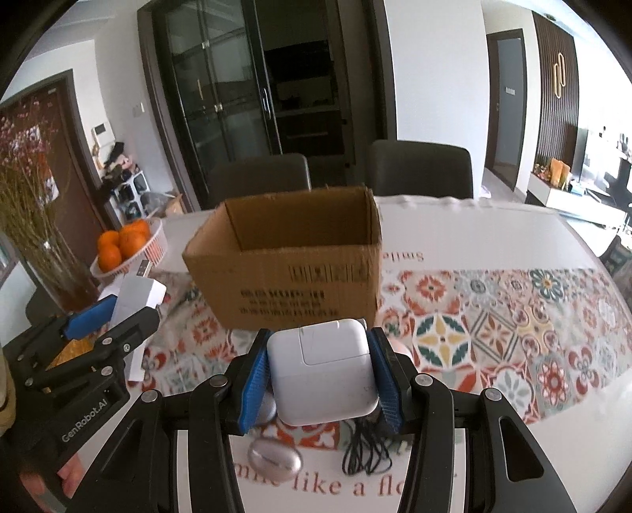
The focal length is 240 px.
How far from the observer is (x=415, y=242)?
0.47 m

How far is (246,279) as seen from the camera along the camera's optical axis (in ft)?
0.88

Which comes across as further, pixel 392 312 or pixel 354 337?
pixel 392 312

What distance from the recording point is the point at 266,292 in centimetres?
28.0

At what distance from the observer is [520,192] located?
79.36 inches

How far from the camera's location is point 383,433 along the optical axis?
0.21 meters

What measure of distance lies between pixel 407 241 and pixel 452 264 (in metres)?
0.11

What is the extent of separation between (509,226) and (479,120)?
105.3 centimetres

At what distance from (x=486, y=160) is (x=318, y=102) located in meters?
2.54

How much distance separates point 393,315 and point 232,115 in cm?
160.0

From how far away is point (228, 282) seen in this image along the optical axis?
27.6 cm

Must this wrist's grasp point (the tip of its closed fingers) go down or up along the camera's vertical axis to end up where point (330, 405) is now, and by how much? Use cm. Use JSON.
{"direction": "down", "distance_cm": 1.8}

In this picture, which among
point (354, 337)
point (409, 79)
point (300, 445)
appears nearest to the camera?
point (354, 337)

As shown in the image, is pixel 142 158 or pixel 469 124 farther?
pixel 142 158

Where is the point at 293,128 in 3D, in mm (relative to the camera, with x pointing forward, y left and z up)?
(2846, 348, 1915)

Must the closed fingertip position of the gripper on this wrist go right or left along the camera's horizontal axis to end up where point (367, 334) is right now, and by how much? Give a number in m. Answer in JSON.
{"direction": "right", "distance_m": 0.021}

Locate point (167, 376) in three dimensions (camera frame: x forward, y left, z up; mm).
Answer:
(304, 240, -166)

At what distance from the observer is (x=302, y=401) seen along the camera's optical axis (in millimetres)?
89

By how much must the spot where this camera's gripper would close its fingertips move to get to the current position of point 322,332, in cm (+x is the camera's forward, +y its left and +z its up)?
(-3.0, 0.0, 1.1)

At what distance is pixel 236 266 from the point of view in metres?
0.26

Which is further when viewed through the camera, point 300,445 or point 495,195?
point 495,195

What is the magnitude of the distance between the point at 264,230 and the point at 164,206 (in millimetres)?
1586

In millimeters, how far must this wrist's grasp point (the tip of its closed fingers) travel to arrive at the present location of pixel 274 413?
178

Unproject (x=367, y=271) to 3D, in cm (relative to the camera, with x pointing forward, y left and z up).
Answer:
(24.2, -4.8, 0.1)

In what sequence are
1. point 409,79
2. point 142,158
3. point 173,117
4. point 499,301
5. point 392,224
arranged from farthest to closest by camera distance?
point 142,158 > point 173,117 > point 409,79 > point 392,224 > point 499,301

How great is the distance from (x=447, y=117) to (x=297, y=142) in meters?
2.37

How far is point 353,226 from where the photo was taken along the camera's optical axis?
0.37 m
